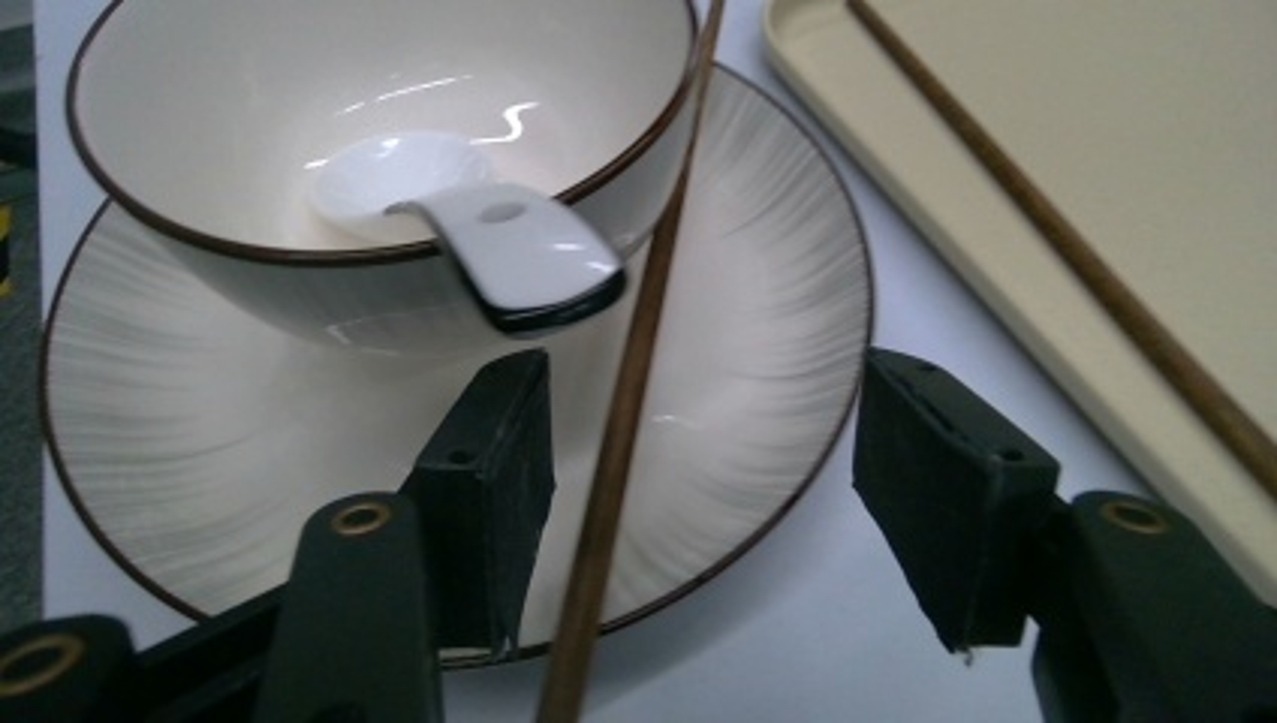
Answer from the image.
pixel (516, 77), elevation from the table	1.4 inches
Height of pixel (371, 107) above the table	1.4 inches
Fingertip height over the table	1.7 inches
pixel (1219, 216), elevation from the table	0.0 inches
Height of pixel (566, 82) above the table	1.5 inches
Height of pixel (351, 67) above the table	1.7 inches
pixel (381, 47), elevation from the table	1.8 inches
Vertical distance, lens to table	5.7 inches
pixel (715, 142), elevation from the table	0.7 inches
